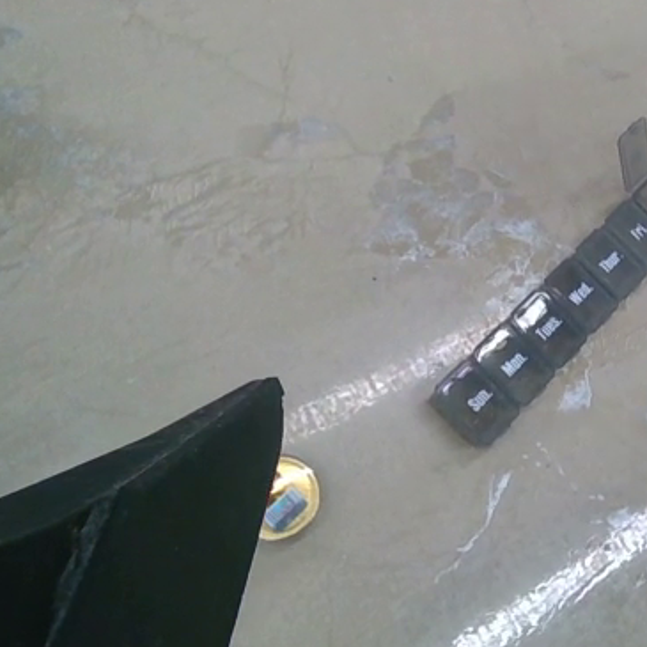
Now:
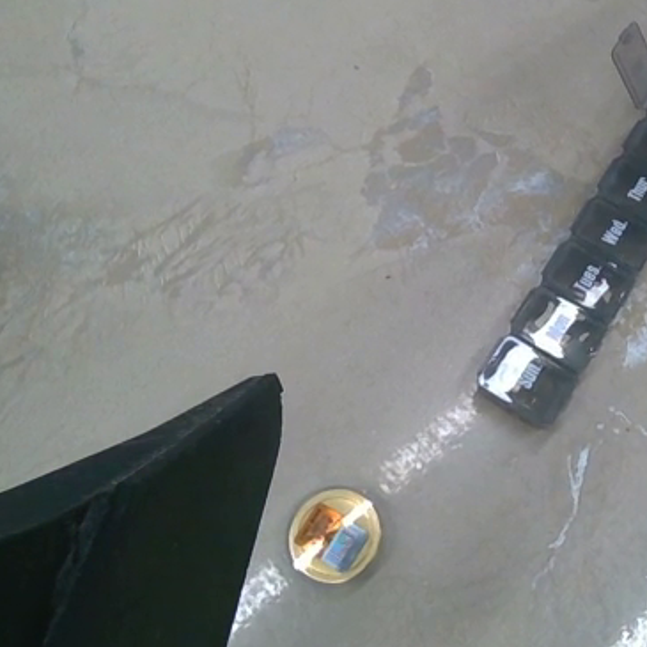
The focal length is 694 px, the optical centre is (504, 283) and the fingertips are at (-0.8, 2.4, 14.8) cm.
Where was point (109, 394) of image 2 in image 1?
[95, 319]
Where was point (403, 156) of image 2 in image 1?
[413, 173]
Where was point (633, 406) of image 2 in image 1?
[557, 447]
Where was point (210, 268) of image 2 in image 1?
[215, 228]
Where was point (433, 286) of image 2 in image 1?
[412, 297]
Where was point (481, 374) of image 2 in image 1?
[437, 387]
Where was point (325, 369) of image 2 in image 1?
[299, 347]
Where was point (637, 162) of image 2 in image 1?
[614, 237]
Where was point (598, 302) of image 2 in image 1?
[551, 350]
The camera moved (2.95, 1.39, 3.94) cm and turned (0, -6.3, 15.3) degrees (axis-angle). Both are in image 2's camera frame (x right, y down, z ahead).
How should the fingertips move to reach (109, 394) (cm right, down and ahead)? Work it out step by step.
Same point in image 1: (95, 319)
Lens distortion: small
With the camera's turn undone = (95, 319) rotated by (0, 6.3, -15.3) degrees = (213, 408)
Parallax in x = 213 - 109 = 104 px
Pixels from centre = 213 - 504 = -291 px
Depth = (focal length * move right - pixels from centre * move ahead) / parallax = (694 * 2.95 - (-291) * 3.94) / 104 = (2047.3 - (-1146.54)) / 104 = 3193.84 / 104 = 30.7 cm
Right of the camera ≈ -17.7 cm
Down from the camera ≈ 5.0 cm
Offset = (right, down, depth) - fingertips = (-17.7, 5.0, 30.7) - (-0.8, 2.4, 14.8) = (-16.9, 2.6, 15.9) cm
Between the fingers? no
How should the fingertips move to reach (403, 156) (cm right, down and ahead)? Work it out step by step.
Same point in image 1: (413, 173)
Lens distortion: small
With the camera's turn undone = (413, 173) rotated by (0, 6.3, -15.3) degrees = (463, 192)
Parallax in x = 463 - 403 = 60 px
Pixels from centre = 463 - 504 = -41 px
Depth = (focal length * move right - pixels from centre * move ahead) / parallax = (694 * 2.95 - (-41) * 3.94) / 60 = (2047.3 - (-161.54)) / 60 = 2208.84 / 60 = 36.8 cm
Right of the camera = (x - centre x) * depth / focal length = (403 - 504) * 36.8 / 694 = -5.4 cm
Down from the camera = (y - centre y) * depth / focal length = (156 - 283) * 36.8 / 694 = -6.7 cm
Offset = (right, down, depth) - fingertips = (-5.4, -6.7, 36.8) - (-0.8, 2.4, 14.8) = (-4.6, -9.1, 22.0) cm
Between the fingers? no
